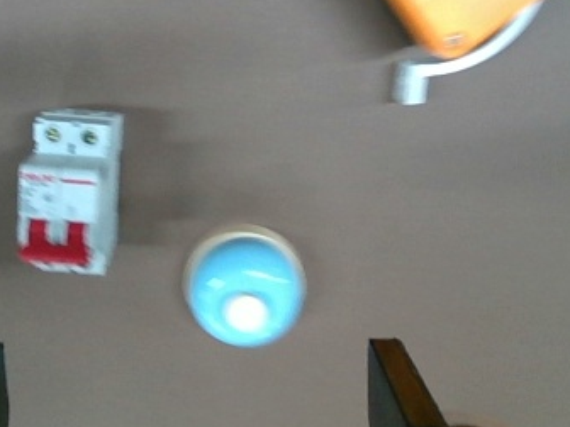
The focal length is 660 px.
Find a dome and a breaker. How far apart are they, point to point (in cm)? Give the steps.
Dome: at (243, 287), depth ≈ 33.1 cm
Breaker: at (70, 192), depth ≈ 29.3 cm
Offset across the image ≈ 9.4 cm
Depth offset = 33.1 − 29.3 = 3.8 cm
Total distance = √(offset across the image² + depth offset²) = √(9.4² + 3.8²) = 10.1 cm
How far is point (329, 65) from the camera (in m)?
0.346
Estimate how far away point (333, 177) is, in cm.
35.8
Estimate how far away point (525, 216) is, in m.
0.364
